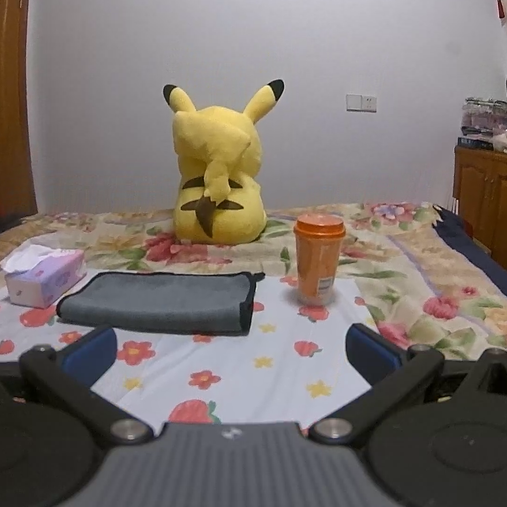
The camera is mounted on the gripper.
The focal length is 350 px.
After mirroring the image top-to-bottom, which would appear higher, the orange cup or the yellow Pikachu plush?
the orange cup
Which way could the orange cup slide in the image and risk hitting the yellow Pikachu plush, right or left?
left
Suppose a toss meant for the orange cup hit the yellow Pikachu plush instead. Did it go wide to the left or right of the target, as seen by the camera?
left
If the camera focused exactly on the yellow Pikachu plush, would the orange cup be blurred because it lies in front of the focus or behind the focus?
in front of the focus
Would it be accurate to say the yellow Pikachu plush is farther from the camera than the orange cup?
yes
